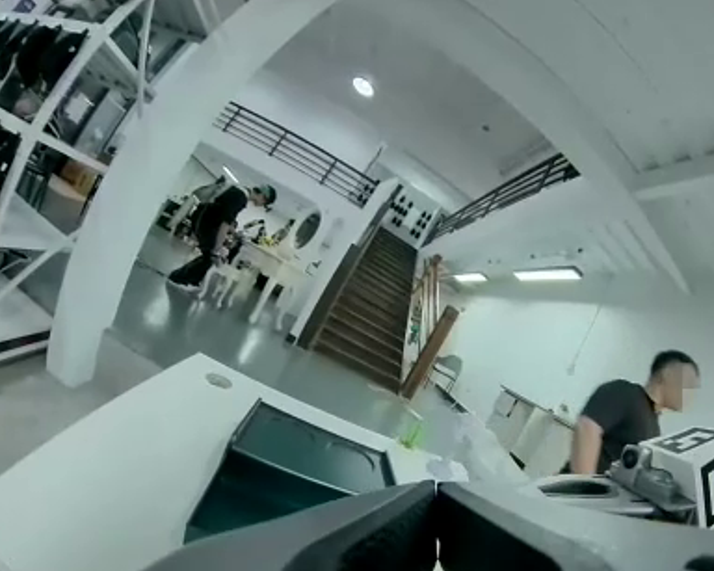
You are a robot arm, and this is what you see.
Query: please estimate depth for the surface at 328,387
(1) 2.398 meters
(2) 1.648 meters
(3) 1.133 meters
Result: (1) 2.398 meters
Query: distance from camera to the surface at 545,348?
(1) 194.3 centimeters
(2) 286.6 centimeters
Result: (2) 286.6 centimeters
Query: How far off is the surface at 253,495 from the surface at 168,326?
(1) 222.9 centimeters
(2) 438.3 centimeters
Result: (1) 222.9 centimeters
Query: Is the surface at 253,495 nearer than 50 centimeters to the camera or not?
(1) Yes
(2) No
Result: (1) Yes
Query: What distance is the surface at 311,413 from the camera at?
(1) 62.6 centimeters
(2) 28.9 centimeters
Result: (1) 62.6 centimeters
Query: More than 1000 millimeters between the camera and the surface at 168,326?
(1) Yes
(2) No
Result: (1) Yes
